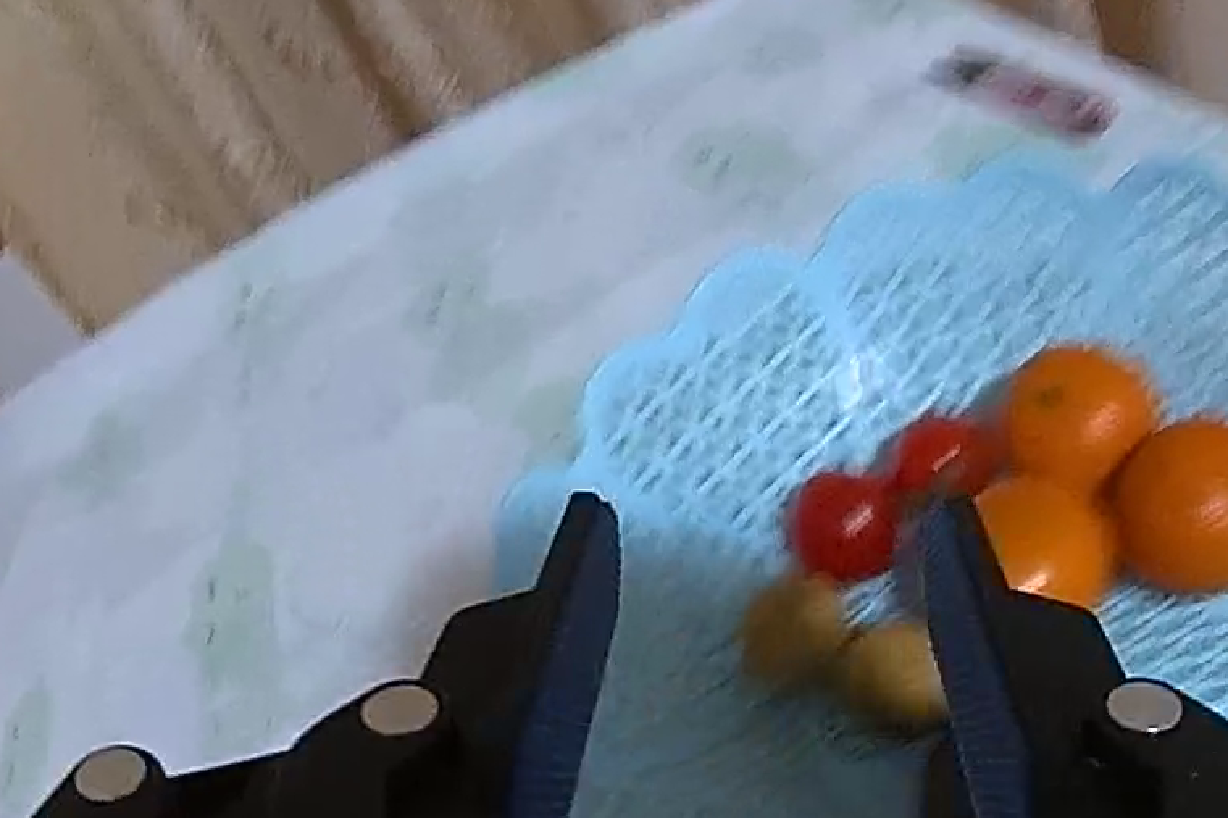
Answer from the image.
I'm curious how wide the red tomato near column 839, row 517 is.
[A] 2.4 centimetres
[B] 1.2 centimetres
[A] 2.4 centimetres
